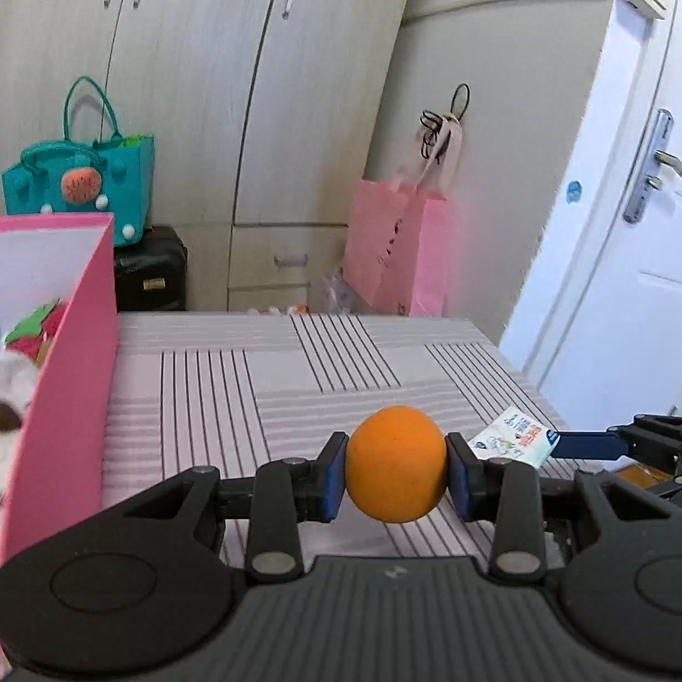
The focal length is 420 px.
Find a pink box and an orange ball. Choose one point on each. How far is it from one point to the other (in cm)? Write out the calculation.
Pink box: pixel (63, 497), depth ≈ 11.9 cm
Orange ball: pixel (395, 462), depth ≈ 13.1 cm
Gap across the image ≈ 13.5 cm
Depth gap = 13.1 - 11.9 = 1.2 cm
Total distance = √(gap across the image² + depth gap²) = √(13.5² + 1.2²) = 13.6 cm
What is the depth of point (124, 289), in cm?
70.1
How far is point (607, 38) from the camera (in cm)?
42.3
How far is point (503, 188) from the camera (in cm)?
65.8
